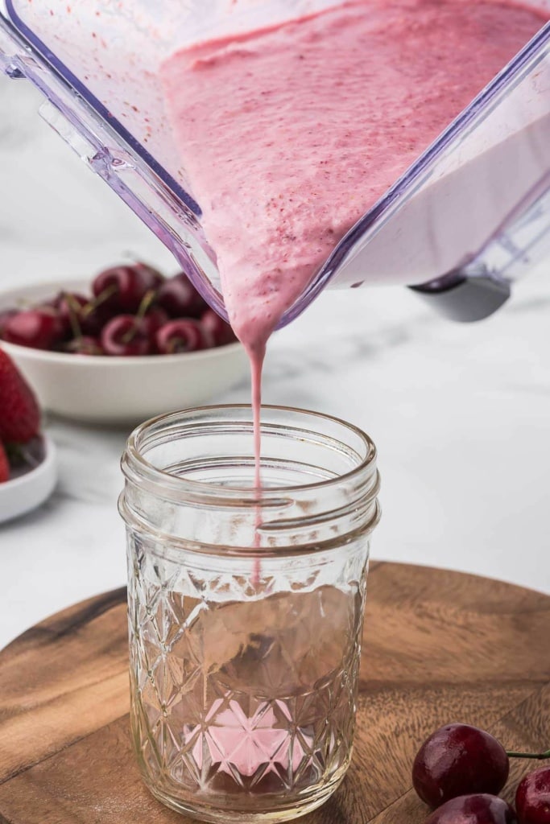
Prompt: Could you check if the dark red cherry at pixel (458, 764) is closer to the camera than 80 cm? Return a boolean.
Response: True

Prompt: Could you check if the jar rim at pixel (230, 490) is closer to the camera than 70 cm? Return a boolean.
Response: True

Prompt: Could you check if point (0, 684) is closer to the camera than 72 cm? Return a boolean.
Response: True

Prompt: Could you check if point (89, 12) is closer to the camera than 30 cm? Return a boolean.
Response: False

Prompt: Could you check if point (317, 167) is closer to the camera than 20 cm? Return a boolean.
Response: False

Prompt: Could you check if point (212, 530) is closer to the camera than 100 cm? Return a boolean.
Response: True

